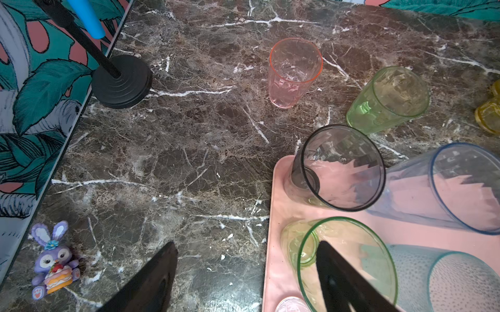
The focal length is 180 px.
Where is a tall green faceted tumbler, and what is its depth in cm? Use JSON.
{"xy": [381, 115], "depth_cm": 26.8}
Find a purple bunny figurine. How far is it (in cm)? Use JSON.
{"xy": [58, 272], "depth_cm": 23.9}
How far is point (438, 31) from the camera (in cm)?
41.4
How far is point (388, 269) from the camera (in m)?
0.150
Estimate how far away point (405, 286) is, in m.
0.186
